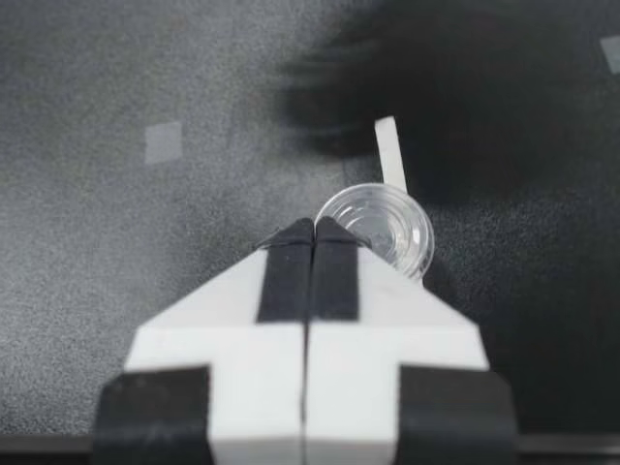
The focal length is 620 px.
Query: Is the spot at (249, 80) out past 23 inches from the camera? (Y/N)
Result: N.
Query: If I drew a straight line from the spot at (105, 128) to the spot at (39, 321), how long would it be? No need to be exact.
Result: 4 inches.
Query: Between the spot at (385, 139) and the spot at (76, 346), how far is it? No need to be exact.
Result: 7 inches.
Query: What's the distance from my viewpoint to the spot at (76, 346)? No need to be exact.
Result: 11 inches.
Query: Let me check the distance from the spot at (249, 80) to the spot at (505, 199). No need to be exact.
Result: 5 inches.
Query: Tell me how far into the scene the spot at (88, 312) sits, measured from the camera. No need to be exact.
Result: 11 inches.
